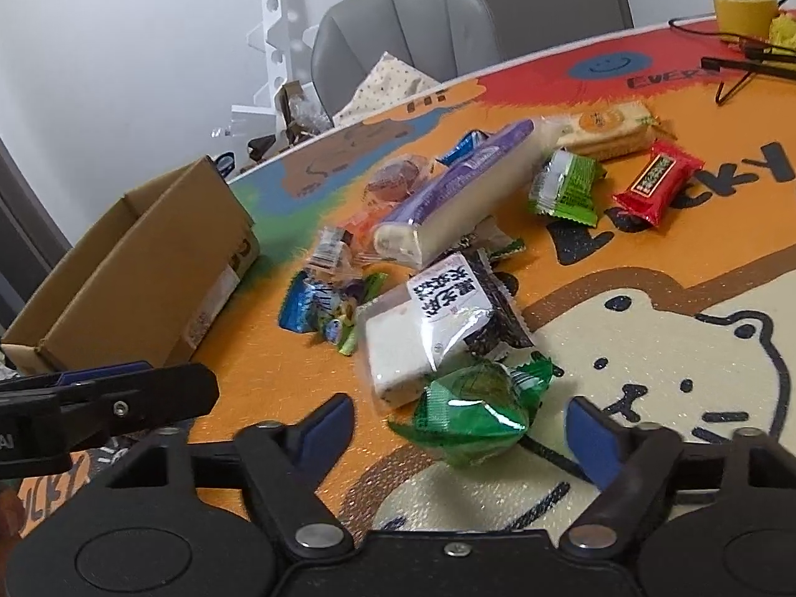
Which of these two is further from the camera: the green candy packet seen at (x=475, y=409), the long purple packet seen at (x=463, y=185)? long purple packet
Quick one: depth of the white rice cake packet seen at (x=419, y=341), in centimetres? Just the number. 20.2
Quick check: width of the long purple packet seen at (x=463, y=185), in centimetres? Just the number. 3.3
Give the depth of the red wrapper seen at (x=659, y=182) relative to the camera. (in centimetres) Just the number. 23.4
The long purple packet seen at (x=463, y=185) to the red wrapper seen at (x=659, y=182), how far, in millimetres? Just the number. 108
